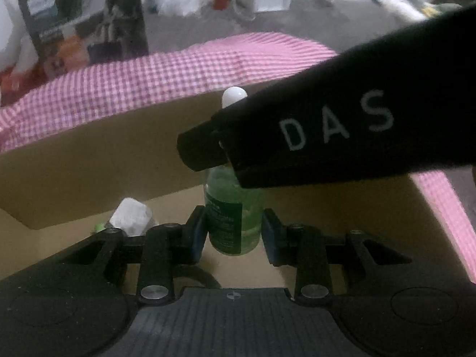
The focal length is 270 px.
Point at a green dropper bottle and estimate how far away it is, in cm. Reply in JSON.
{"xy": [232, 219], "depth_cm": 12.2}
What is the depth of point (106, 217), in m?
0.242
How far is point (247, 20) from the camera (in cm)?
146.1
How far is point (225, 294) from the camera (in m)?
0.064
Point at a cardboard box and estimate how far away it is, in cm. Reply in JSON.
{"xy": [90, 158], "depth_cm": 19.2}
